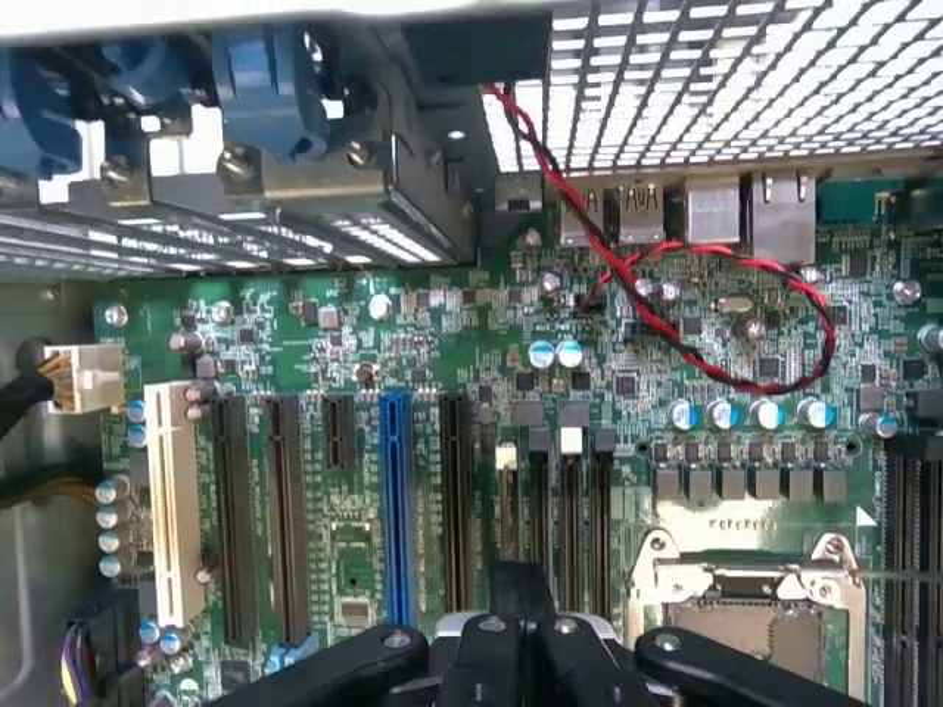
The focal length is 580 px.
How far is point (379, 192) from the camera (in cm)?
9.1
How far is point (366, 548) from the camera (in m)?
0.210
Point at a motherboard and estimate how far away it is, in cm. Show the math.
Pixel: (335, 442)
Endpoints: (104, 443), (882, 441)
Size in the image = sqrt((882 - 104)^2 + (443 - 441)^2) = 778 px
Physical size ≈ 27.5 cm
Distance = focal length * physical size / size in the image = 580 * 27.5 / 778 = 20.5 cm
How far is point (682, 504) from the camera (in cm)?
19.5
